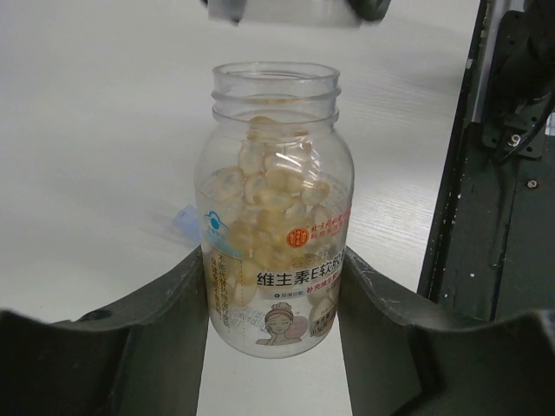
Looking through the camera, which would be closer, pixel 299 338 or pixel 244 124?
pixel 244 124

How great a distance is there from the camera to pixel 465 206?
387 mm

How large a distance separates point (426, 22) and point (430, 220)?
274 mm

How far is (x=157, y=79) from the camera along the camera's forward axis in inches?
18.21

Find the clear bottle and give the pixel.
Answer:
(274, 199)

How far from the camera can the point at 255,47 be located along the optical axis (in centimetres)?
46.2

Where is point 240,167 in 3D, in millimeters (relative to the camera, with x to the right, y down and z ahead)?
(-10, -11, 89)

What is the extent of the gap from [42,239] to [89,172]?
10.1 cm

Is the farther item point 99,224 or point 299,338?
point 99,224

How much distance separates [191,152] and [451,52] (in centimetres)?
36.3

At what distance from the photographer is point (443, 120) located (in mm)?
418

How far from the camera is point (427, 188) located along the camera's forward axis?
40.0cm

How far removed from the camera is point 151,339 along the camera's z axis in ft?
0.235

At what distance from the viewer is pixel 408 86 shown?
43.3 cm

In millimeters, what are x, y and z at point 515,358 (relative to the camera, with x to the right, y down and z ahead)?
(27, 17, 38)

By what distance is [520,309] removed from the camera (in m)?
0.354

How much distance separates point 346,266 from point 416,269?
297 mm

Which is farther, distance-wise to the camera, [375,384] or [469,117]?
[469,117]
